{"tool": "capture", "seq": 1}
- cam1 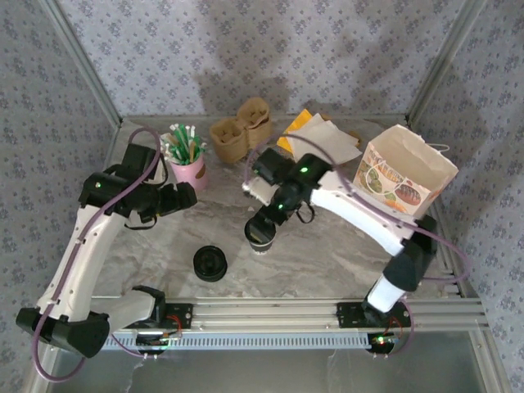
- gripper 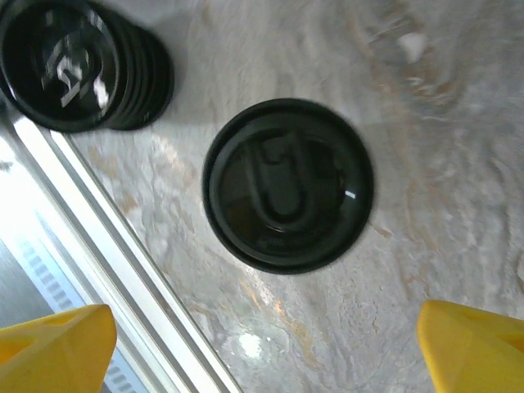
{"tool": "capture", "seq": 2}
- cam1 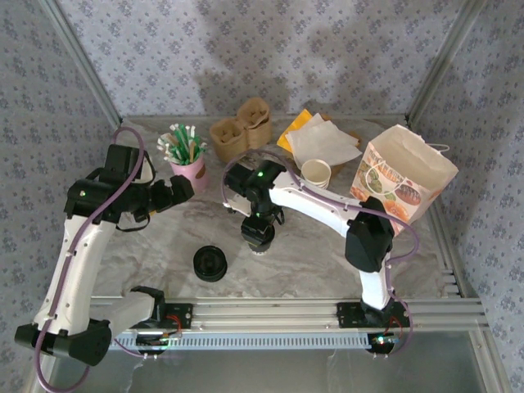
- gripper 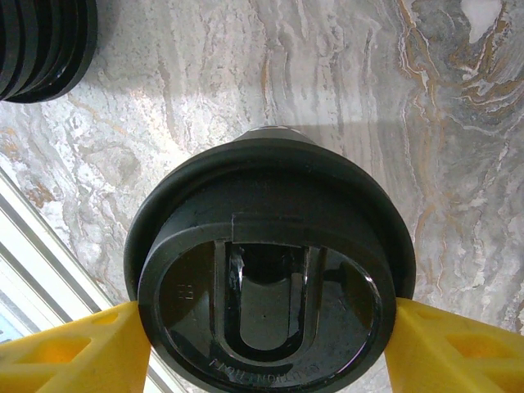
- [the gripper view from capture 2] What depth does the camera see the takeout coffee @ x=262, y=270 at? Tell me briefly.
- The takeout coffee @ x=262, y=270 is at a depth of 8.0 cm.
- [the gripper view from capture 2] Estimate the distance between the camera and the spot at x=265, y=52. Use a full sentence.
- From where the picture was taken, the spot at x=265, y=52 is about 17.2 cm away.
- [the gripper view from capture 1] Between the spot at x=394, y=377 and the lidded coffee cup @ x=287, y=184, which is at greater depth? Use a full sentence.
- Given the spot at x=394, y=377 and the lidded coffee cup @ x=287, y=184, the farther one from the lens is the spot at x=394, y=377.
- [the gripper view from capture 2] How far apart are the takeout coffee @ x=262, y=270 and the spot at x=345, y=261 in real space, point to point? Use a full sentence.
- The distance from the takeout coffee @ x=262, y=270 to the spot at x=345, y=261 is 2.1 cm.
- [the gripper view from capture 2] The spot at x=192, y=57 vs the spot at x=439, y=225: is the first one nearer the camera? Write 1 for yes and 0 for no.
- 1
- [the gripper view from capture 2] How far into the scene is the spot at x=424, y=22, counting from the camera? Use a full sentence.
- The spot at x=424, y=22 has a depth from the camera of 16.2 cm.
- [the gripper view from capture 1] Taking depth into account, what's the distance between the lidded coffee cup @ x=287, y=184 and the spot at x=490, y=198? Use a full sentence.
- A string stretched from the lidded coffee cup @ x=287, y=184 to the spot at x=490, y=198 would measure 20.4 cm.
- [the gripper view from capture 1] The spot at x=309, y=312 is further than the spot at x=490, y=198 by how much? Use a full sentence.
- Measured from the camera, the spot at x=309, y=312 sits behind the spot at x=490, y=198 by 4.0 cm.
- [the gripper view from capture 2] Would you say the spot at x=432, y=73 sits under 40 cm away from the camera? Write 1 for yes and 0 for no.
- 1
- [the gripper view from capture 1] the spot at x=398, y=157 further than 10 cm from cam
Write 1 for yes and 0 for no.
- 1
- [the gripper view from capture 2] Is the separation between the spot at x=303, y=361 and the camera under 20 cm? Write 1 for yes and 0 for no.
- 1
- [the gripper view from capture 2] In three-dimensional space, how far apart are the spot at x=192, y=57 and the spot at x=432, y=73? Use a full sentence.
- Measured point to point, the spot at x=192, y=57 and the spot at x=432, y=73 are 13.1 cm apart.
